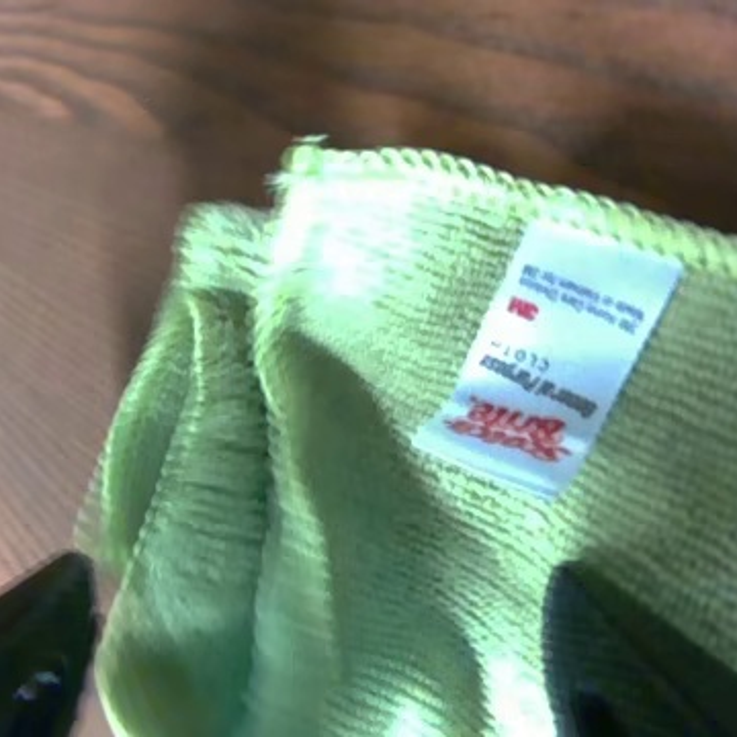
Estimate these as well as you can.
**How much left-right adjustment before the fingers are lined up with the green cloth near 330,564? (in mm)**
Right: 2 mm

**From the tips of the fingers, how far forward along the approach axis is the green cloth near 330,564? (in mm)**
17 mm

